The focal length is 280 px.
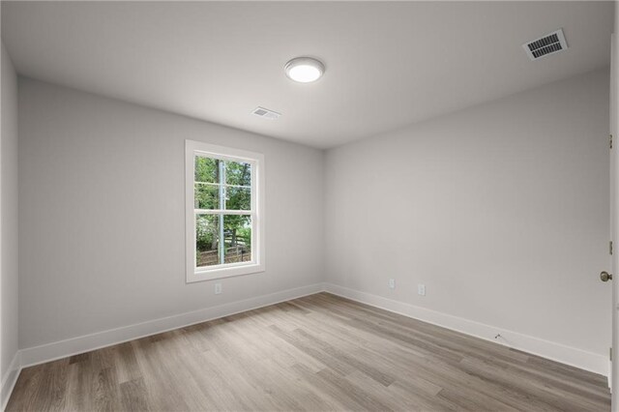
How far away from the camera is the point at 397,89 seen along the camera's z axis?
269cm

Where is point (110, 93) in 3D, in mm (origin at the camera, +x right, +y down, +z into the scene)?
(-1957, -1109, 2732)

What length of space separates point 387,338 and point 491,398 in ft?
3.52

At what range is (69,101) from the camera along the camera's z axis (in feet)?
8.57

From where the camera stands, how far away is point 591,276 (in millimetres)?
2336

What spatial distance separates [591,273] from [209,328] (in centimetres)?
372

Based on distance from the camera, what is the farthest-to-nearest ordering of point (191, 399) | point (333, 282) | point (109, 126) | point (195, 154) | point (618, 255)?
point (333, 282), point (195, 154), point (109, 126), point (191, 399), point (618, 255)

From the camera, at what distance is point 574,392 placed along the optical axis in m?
2.02

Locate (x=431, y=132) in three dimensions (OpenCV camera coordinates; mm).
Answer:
(1513, -903, 3434)

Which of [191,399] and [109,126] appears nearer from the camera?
[191,399]

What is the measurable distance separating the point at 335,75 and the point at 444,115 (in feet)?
5.38

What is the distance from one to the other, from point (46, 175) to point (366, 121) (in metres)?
3.35

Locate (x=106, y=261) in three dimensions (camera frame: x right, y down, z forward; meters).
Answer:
(-2.02, 0.55, 2.77)

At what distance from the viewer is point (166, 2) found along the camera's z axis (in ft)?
5.26

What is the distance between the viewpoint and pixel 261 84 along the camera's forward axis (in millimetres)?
2586

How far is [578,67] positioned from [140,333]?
188 inches

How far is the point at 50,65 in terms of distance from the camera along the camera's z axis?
223cm

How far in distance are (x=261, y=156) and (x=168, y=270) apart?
195cm

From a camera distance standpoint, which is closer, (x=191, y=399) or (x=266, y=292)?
(x=191, y=399)

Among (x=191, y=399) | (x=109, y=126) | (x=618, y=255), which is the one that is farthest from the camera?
(x=109, y=126)

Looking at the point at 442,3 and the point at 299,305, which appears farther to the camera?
the point at 299,305

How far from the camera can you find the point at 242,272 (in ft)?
12.5

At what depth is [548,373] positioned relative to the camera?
88.7 inches
